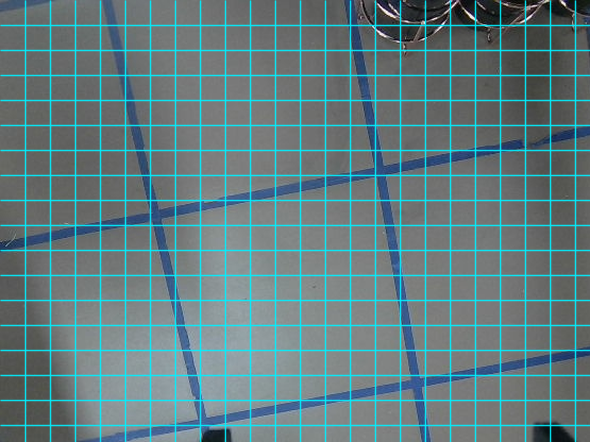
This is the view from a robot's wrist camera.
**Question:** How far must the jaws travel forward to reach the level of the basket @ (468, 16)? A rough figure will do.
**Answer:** 323 millimetres.

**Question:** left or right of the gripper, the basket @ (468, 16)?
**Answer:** Right.

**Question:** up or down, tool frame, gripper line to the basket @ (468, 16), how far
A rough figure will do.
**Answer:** Up by 253 millimetres.

